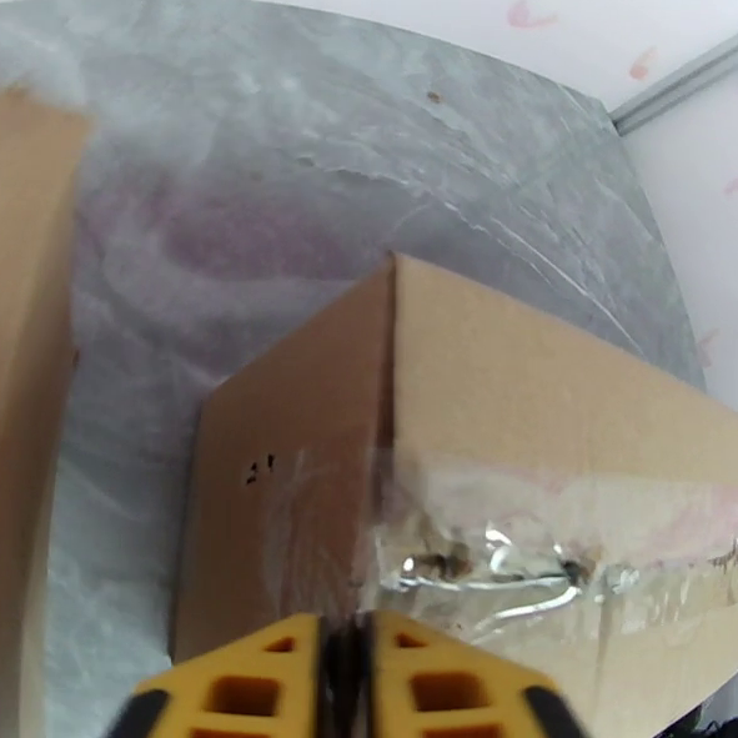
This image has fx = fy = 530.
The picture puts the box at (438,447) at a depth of 3.8 in.
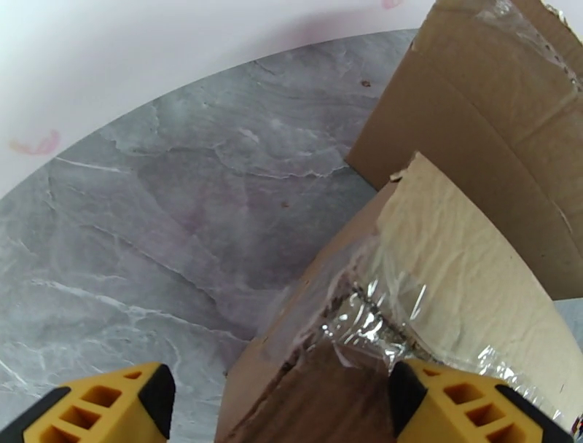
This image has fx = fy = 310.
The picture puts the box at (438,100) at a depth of 6.2 in.
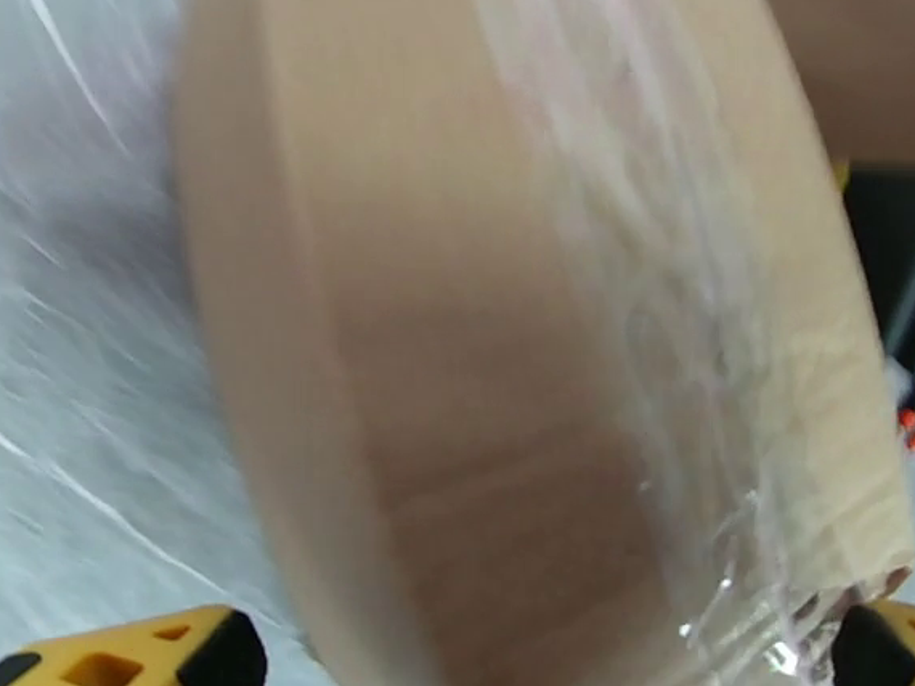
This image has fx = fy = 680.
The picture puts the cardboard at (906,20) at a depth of 10.5 in.
